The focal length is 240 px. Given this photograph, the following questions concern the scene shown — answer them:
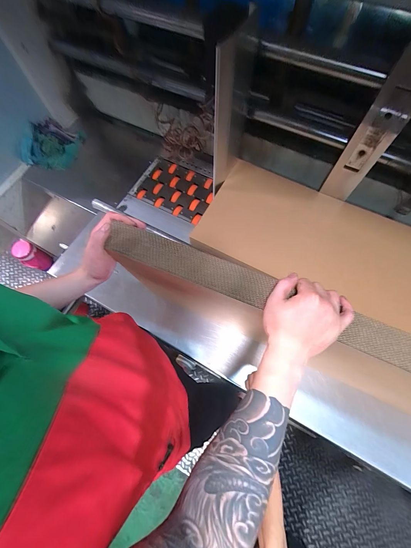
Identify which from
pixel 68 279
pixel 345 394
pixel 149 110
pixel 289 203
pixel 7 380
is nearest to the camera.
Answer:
pixel 7 380

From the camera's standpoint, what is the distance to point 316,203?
974 millimetres

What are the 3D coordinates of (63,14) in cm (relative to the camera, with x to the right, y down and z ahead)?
(-57.7, -105.3, 99.5)

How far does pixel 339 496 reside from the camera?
3.999 ft

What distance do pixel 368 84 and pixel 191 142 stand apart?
1.892 ft

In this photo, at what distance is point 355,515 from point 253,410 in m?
1.495

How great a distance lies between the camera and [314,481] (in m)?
1.229

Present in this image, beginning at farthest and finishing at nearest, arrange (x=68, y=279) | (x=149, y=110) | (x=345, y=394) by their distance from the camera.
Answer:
(x=149, y=110), (x=345, y=394), (x=68, y=279)

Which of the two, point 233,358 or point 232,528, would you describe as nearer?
point 232,528

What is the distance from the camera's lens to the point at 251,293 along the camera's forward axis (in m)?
0.400

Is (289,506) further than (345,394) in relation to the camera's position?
Yes

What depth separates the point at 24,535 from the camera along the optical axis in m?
0.138

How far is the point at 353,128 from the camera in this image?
74.5 cm

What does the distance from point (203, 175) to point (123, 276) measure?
25.82 inches

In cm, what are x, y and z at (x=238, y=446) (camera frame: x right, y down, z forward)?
(3.9, 20.3, 28.8)

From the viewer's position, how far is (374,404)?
67.7cm

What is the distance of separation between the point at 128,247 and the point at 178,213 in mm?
706

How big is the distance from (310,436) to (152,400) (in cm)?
128.3

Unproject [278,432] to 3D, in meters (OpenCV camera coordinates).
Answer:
(0.089, 0.193, 0.298)

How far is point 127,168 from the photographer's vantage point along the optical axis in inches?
56.47

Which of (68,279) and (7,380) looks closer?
(7,380)

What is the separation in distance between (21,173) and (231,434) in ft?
4.745

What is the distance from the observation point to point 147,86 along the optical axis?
100.7 cm
